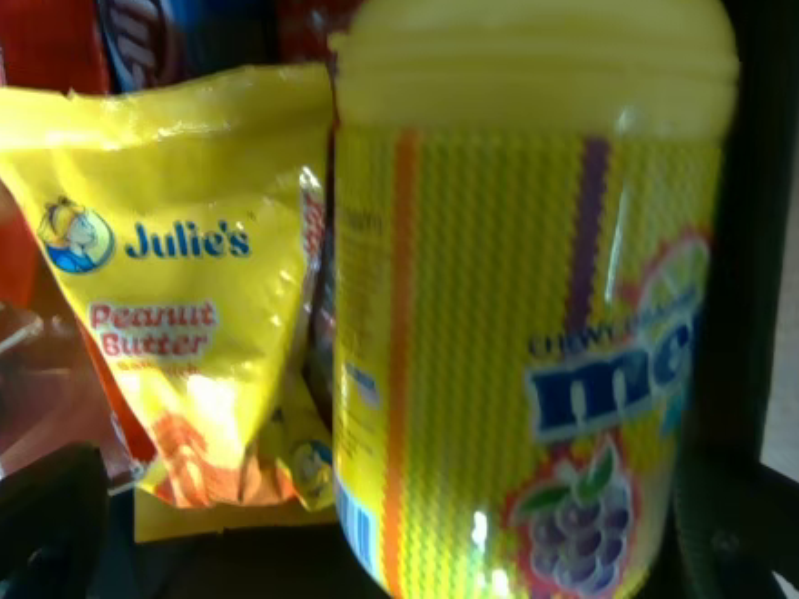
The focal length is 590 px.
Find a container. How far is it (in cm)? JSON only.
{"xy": [538, 64], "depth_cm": 6.7}
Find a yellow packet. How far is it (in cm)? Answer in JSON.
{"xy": [162, 180], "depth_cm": 10.4}
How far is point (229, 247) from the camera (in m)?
0.108
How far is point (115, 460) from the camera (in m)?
0.133
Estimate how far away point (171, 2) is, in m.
0.104
